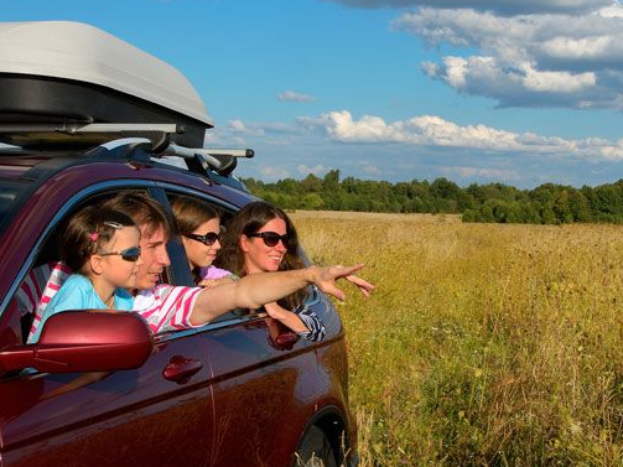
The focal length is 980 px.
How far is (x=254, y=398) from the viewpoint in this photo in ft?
12.1

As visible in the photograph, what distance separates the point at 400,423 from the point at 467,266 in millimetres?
13929

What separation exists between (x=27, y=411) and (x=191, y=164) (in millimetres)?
2102

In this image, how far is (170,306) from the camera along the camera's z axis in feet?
11.4

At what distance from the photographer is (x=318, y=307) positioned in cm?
486

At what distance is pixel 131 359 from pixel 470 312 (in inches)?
391

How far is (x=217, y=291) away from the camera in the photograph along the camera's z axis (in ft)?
11.2

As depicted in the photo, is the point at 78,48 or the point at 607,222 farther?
the point at 607,222

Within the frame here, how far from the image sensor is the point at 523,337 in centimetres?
888

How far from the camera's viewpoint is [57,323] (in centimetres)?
248

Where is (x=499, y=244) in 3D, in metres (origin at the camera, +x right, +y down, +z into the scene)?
(5.08, 0.30, 26.41)

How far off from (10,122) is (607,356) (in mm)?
5038

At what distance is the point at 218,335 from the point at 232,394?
23 cm

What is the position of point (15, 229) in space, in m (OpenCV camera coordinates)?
(-0.83, -0.01, 2.79)

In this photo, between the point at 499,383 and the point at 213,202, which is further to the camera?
the point at 499,383

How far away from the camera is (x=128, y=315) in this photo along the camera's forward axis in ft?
8.36

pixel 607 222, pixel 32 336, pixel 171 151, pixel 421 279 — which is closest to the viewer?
pixel 32 336

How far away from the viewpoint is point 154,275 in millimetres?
3412

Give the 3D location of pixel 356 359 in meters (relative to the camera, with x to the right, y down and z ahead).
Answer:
(0.40, 1.12, 8.73)

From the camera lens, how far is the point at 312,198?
75.9m

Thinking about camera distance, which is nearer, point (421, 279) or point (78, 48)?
point (78, 48)

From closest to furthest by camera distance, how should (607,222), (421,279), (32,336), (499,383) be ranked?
(32,336) < (499,383) < (421,279) < (607,222)

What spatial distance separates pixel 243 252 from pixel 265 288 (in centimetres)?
114
